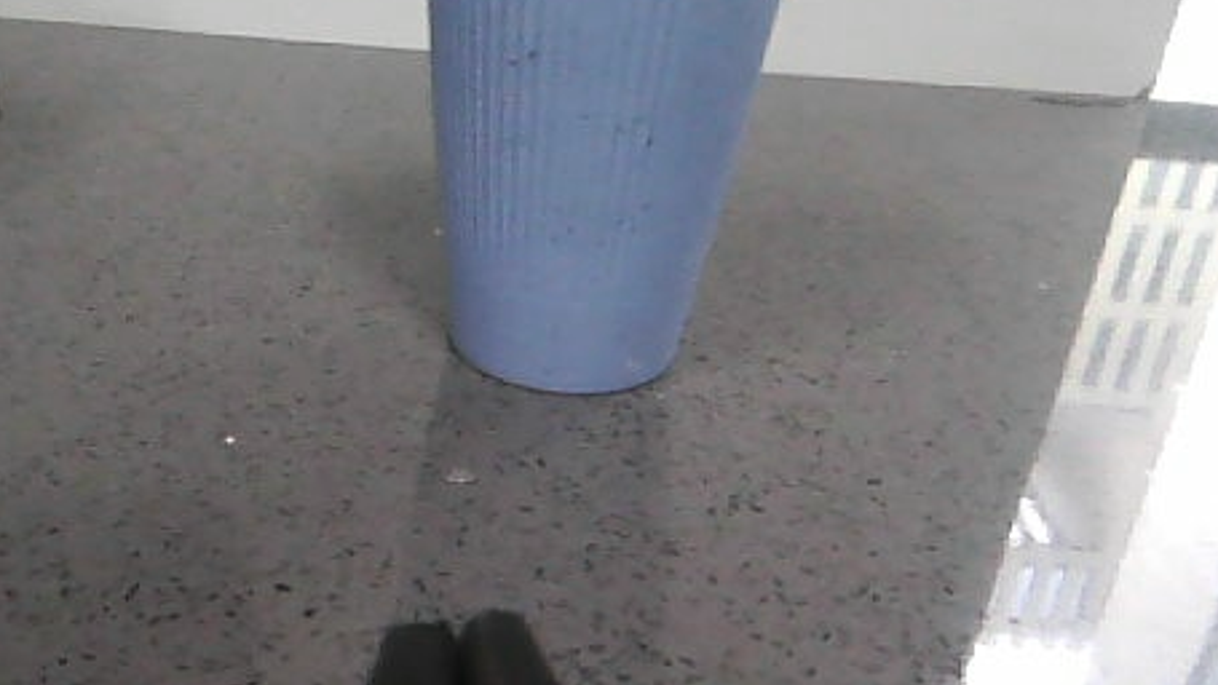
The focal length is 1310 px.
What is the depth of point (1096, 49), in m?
0.557
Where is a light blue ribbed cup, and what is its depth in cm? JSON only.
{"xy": [606, 1], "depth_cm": 24.9}
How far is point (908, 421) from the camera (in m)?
0.306
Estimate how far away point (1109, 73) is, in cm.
56.2
